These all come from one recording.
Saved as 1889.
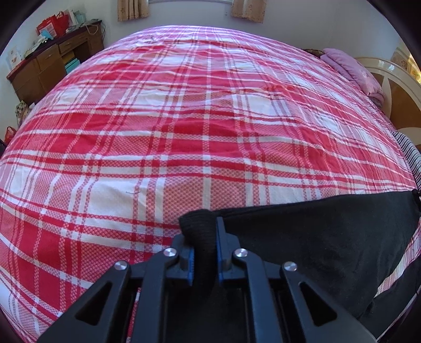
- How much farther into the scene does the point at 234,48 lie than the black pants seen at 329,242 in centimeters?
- 27.6 cm
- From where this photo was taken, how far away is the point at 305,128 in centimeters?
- 20.3 cm
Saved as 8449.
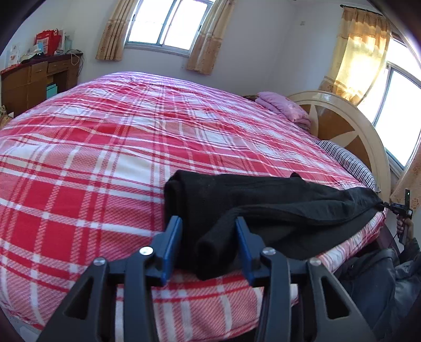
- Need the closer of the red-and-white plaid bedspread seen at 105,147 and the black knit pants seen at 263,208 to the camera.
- the black knit pants
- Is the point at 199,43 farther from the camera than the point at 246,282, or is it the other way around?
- the point at 199,43
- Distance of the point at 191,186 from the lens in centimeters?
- 15.2 cm
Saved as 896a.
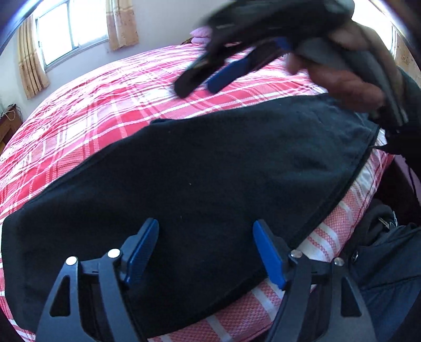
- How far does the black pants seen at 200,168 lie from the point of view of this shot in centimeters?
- 13.6 cm
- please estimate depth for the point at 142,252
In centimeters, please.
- 7.7 cm
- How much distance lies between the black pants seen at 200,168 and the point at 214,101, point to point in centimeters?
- 14.2 cm
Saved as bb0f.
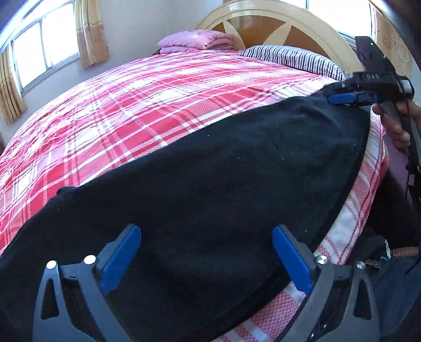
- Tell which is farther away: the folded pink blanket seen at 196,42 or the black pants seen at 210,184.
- the folded pink blanket
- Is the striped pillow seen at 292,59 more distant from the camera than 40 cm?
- yes
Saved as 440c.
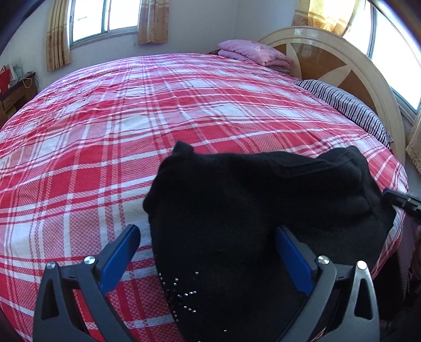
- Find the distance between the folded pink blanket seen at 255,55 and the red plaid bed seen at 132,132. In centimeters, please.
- 115.9 cm
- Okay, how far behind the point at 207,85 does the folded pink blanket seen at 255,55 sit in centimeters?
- 50.0 cm
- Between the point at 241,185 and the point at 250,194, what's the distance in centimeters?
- 0.9 cm
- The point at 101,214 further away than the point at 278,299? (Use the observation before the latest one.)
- yes
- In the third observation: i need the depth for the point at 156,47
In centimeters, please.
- 154.1 cm
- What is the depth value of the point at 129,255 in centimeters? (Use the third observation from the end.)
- 6.6 cm
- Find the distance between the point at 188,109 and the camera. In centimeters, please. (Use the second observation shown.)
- 47.2 cm
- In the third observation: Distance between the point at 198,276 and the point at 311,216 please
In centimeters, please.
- 10.4 cm
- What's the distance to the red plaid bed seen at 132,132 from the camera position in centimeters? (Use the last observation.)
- 20.5 cm
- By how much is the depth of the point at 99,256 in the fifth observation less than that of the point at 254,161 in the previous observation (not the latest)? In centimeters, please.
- 7.7 cm
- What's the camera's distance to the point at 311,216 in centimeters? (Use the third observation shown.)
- 11.6 cm
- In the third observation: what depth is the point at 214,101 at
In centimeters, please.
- 22.4 cm
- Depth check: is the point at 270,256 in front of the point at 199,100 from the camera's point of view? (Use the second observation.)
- yes
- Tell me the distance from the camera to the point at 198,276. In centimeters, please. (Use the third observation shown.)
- 9.1 cm
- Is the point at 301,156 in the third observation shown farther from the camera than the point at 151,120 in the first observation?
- no
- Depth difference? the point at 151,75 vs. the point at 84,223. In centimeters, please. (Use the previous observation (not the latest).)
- 31.5 cm
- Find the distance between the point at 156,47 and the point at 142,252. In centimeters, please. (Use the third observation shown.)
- 240.1 cm
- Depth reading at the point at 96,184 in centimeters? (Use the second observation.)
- 13.9 cm
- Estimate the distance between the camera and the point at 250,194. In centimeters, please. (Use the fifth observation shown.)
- 10.8 cm
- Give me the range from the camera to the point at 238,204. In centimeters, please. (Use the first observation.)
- 13.7 cm
